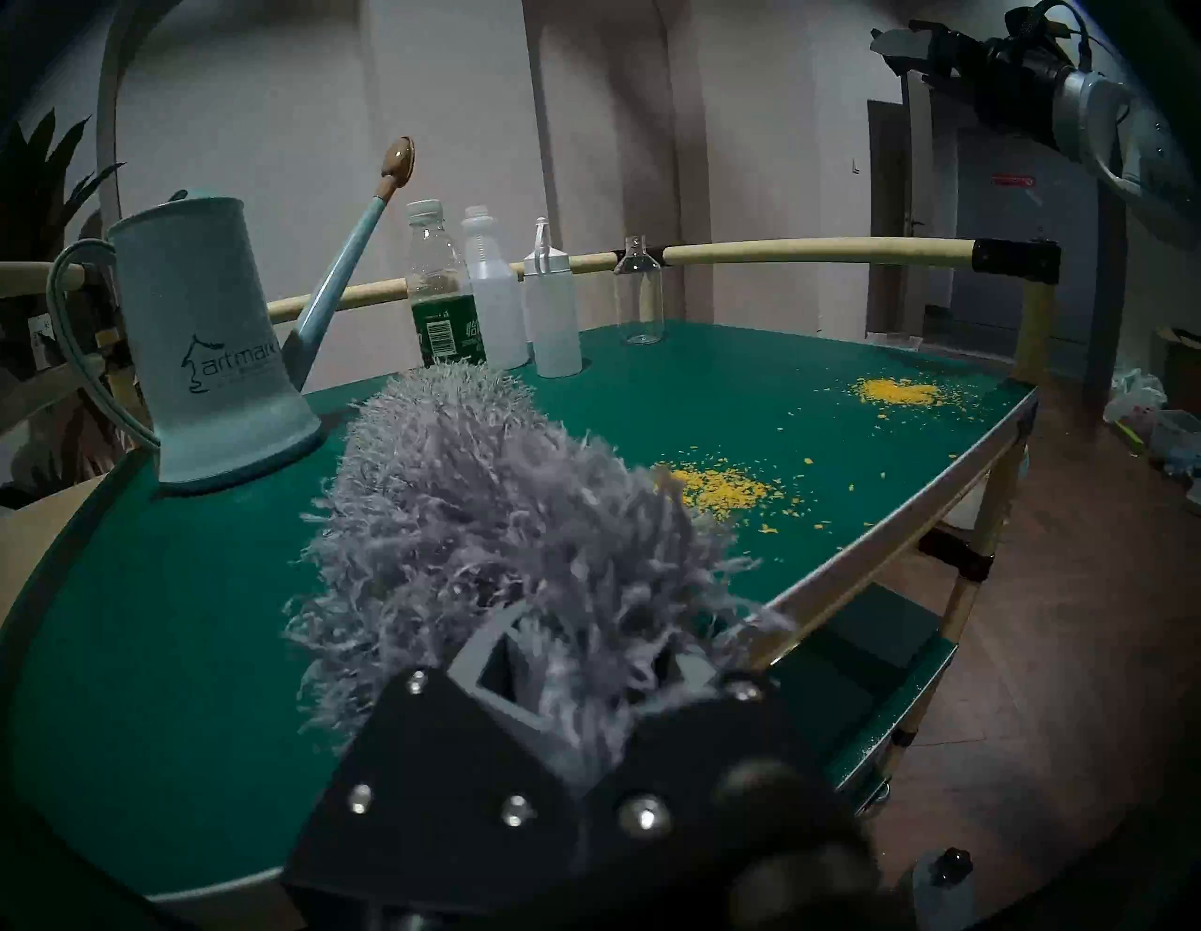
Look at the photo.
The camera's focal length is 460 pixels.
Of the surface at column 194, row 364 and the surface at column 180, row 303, the surface at column 180, row 303 is higher.
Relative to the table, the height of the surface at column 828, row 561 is 0 inches.
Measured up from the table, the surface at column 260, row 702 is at 0 inches.
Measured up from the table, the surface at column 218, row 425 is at 2 inches.
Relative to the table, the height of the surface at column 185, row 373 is 3 inches.
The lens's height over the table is 5 inches.
